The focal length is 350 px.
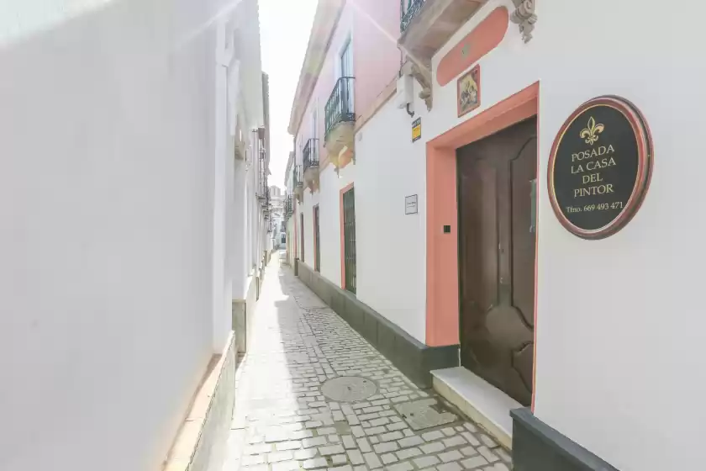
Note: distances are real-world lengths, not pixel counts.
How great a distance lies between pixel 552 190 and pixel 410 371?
2.93 meters

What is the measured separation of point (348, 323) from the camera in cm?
738

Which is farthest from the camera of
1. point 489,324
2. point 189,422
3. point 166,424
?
point 489,324

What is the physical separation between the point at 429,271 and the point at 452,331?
79 centimetres

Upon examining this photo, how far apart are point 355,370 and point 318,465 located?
2.01 m

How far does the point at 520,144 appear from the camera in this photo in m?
3.26

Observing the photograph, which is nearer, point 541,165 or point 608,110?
point 608,110

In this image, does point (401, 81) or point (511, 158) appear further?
point (401, 81)

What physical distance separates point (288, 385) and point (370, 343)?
196 cm

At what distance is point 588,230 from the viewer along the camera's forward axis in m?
2.17

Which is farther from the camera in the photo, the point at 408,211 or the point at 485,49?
the point at 408,211

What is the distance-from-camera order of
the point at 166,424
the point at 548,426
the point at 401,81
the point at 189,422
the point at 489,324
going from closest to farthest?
the point at 166,424
the point at 189,422
the point at 548,426
the point at 489,324
the point at 401,81

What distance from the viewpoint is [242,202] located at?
5.82m

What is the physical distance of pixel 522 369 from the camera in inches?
130

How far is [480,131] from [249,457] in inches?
145

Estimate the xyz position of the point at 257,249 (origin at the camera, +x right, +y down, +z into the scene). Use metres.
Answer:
(-3.18, 0.46, 11.80)

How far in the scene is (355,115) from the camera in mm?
7031

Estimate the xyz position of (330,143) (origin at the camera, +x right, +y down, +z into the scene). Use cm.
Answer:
(-48, -199, 765)

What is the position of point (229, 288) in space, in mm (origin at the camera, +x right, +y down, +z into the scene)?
(-1531, 653, 4406)

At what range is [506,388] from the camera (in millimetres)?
3537

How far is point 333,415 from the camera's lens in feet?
11.9

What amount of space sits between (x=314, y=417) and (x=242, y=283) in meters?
2.49

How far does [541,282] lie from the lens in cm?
259
